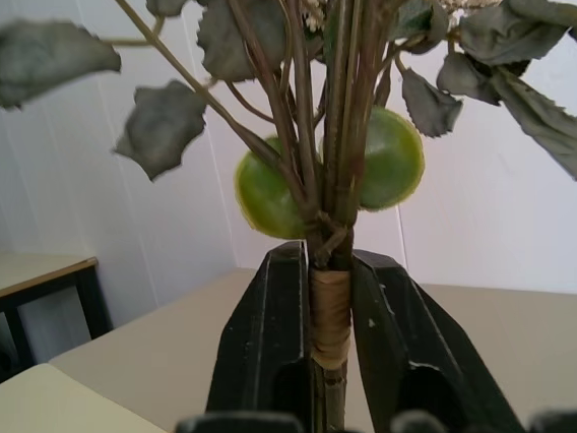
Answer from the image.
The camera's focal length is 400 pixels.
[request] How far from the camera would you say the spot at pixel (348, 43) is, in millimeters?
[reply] ~81 mm
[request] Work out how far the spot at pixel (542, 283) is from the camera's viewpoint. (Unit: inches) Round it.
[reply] ~20 in
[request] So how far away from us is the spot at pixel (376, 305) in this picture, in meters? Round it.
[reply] ~0.07 m
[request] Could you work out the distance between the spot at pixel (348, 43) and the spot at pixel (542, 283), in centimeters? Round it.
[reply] ~54 cm
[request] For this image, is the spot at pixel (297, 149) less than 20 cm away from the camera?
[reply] yes
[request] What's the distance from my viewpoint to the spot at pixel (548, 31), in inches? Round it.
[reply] ~4 in
